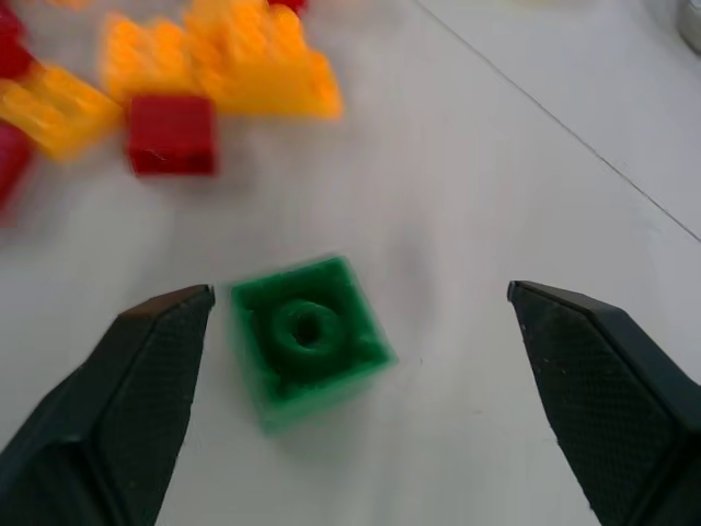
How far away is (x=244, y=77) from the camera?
0.177 meters

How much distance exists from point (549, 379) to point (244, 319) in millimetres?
78

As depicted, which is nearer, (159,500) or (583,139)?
(159,500)

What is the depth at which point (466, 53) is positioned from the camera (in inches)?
10.30

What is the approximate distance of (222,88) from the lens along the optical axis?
17.8 cm

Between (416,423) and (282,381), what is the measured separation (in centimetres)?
4.7

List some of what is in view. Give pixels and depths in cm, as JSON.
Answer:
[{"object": "green block", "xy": [308, 338], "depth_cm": 12.6}]

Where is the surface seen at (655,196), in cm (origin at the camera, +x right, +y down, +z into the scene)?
(16.5, -3.4, 22.8)

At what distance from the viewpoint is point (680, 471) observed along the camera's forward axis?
0.188ft

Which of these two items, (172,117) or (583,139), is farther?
(583,139)

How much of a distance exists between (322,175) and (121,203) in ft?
0.260

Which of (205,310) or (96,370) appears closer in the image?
(96,370)

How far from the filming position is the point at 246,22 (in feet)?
0.593

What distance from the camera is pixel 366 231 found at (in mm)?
175

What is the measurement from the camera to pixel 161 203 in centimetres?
16.3

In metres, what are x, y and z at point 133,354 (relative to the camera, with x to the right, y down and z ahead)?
(-0.032, 0.014, 0.065)

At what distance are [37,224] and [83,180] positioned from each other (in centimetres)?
2.4

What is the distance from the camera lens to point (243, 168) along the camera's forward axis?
17.9 cm
